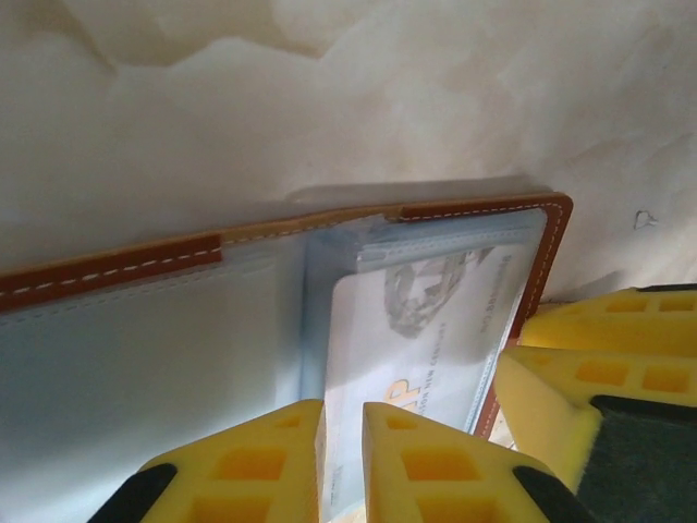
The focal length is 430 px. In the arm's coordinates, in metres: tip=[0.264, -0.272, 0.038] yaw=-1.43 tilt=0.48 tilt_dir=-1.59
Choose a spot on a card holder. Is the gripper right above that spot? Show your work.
Card holder: at (142, 349)
Where the gripper would land: (323, 387)
Gap right in the picture: about -0.036 m
Gap up in the picture: about 0.016 m
Picture right, in the arm's axes = (cos(yaw), sin(yaw)) = (cos(-1.43), sin(-1.43)) = (0.140, -0.990)
Picture up, in the arm's axes = (-sin(yaw), cos(yaw)) = (0.990, 0.140)
Move = gap right * picture right + gap up * picture up = -0.036 * (0.140, -0.990) + 0.016 * (0.990, 0.140) = (0.011, 0.038) m
Target = tip + move = (0.264, -0.272) + (0.011, 0.038) = (0.275, -0.234) m
Distance to move = sqrt(0.011^2 + 0.038^2) = 0.040 m
Lined up (within 0.02 m)? 0.040 >= 0.02, so no
